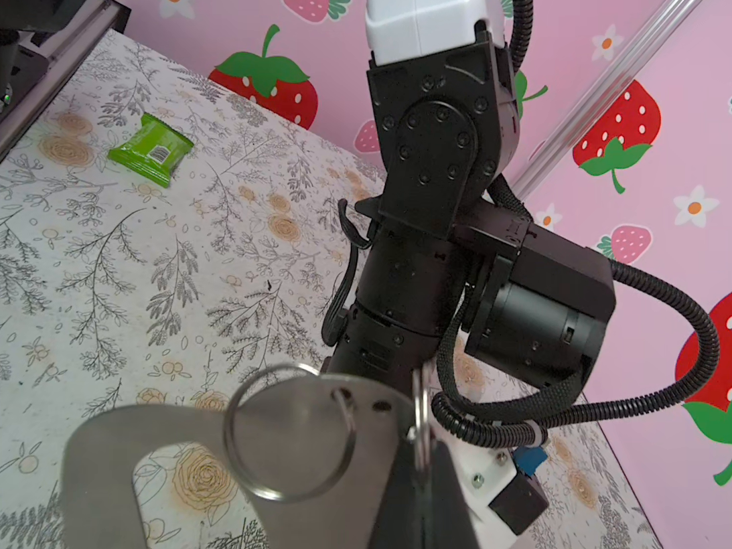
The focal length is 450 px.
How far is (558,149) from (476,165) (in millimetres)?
769

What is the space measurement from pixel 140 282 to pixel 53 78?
0.796 ft

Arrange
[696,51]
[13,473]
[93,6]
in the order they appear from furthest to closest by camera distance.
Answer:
[696,51]
[93,6]
[13,473]

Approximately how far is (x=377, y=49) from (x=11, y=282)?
28.7 cm

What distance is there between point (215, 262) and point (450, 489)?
0.383 m

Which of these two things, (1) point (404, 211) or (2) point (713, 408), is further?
(2) point (713, 408)

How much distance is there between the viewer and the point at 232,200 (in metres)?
0.499

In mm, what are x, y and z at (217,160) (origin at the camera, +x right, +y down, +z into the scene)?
(-166, -125, 529)

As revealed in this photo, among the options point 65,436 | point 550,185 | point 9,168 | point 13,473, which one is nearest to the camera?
point 13,473

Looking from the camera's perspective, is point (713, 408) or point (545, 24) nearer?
point (713, 408)

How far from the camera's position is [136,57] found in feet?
1.871

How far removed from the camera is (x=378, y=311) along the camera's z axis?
229 mm

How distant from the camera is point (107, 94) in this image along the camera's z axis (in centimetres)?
49.5

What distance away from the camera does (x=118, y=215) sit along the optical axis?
40.6 cm

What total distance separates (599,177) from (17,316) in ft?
2.668

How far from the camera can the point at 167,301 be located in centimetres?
38.1

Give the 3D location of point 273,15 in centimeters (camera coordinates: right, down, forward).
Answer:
(-13.4, -36.0, 64.5)

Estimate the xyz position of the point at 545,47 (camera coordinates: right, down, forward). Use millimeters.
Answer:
(319, -378, 726)

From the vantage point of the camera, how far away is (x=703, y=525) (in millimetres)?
527

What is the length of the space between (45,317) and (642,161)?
0.801m

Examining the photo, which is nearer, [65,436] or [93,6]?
[65,436]

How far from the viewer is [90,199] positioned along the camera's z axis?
401mm

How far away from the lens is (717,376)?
0.547m
